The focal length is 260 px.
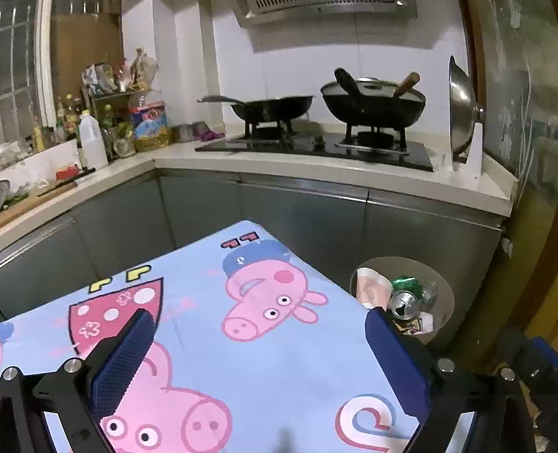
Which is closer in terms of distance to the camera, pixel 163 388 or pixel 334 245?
pixel 163 388

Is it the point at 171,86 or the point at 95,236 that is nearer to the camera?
the point at 95,236

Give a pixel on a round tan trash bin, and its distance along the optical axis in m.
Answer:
(397, 266), 0.504 m

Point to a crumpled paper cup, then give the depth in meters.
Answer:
[369, 285], 0.434 meters

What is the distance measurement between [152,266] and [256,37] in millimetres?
1103

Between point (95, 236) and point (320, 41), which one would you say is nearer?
point (95, 236)

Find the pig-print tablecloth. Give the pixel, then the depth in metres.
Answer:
(262, 368), 0.284 metres

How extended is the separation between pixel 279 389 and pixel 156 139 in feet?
3.559

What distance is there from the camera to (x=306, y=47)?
0.916 metres

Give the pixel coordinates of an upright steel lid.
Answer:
[463,110]

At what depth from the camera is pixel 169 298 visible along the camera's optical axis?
1.262 feet

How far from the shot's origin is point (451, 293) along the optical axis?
0.398m

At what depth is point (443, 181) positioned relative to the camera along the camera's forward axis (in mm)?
482

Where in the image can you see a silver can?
(404,305)

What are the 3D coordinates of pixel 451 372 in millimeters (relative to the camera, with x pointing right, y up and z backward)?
(57, -46, -61)

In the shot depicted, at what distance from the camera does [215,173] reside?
2.540 feet

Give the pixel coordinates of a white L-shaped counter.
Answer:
(326, 173)

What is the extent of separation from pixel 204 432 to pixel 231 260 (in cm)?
30.9

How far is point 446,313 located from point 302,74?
103.2 cm

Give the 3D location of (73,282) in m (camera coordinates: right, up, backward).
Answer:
(-0.651, -0.174, -0.622)

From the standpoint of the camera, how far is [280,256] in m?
0.473

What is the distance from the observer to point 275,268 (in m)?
0.447

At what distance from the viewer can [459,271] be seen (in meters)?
0.535
